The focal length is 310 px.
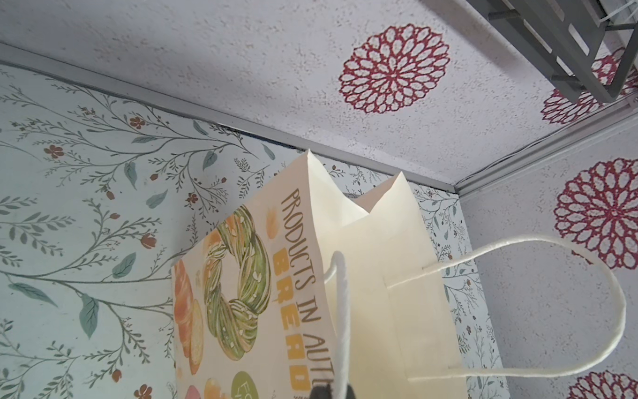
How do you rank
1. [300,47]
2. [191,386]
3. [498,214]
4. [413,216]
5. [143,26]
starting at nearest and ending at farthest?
[413,216] → [191,386] → [143,26] → [300,47] → [498,214]

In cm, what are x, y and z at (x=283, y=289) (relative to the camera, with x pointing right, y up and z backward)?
(-2.2, -5.2, -19.0)

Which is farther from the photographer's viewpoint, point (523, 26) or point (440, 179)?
point (440, 179)

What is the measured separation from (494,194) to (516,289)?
0.236 metres

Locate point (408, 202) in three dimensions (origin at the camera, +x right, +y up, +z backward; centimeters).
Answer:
(6.9, -0.3, -24.3)

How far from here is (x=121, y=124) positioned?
1.328ft

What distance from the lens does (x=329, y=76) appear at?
19.39 inches

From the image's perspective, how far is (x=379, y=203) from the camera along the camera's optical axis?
234mm

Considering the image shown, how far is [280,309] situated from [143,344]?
22.6 centimetres

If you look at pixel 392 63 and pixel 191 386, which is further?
pixel 392 63

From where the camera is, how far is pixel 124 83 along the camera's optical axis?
0.428 metres

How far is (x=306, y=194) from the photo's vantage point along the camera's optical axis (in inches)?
7.22

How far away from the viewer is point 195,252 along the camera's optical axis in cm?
31.2

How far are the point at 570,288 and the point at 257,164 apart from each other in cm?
70.0

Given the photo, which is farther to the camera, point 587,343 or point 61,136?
point 587,343

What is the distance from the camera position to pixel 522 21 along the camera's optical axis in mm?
309

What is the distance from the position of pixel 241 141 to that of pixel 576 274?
72.9cm

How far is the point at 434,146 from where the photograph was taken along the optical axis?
705mm

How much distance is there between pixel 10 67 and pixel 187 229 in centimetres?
24.1

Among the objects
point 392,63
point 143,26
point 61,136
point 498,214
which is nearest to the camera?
point 61,136

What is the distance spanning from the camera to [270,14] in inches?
15.50

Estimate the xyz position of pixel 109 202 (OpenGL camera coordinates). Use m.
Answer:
(-0.233, -0.005, -0.364)

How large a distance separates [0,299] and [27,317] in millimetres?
26
